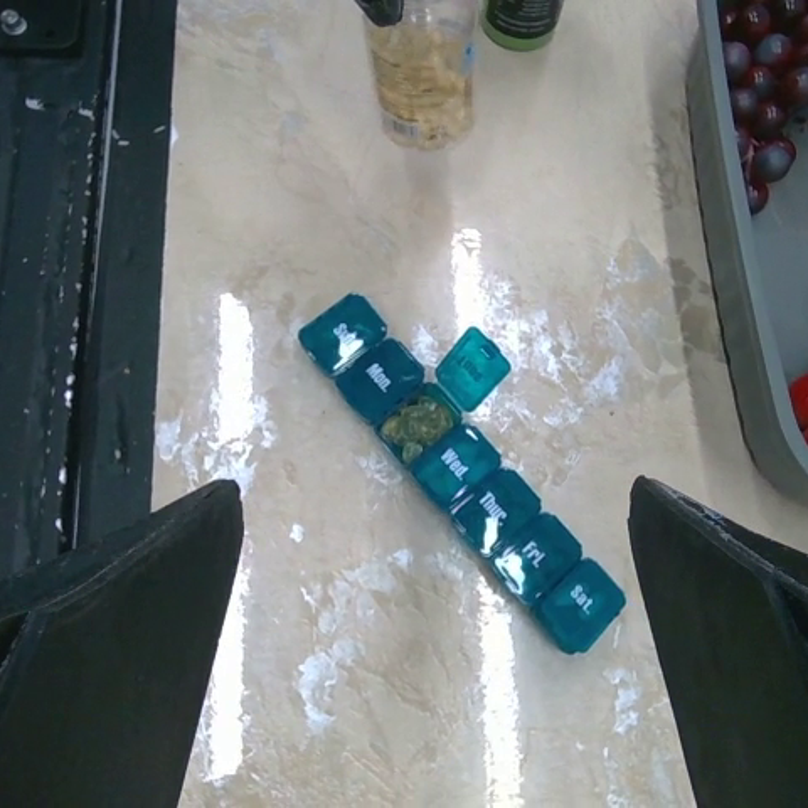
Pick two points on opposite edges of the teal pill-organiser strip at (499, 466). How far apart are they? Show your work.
True span ≈ 19.7 cm
Opposite edges: (354, 295), (620, 608)
Span in the image = √((620 − 354)² + (608 − 295)²) = 411 px
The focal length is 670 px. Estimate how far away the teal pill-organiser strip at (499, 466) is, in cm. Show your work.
Depth = focal length × true span / span in the image = 670 × 19.7 / 411 = 32.1 cm
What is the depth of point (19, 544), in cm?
31.0
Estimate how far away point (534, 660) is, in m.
0.317
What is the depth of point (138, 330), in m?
0.350
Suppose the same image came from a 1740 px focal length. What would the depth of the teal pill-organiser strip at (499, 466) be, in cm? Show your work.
Depth = focal length × true span / span in the image = 1740 × 19.7 / 411 = 83.4 cm
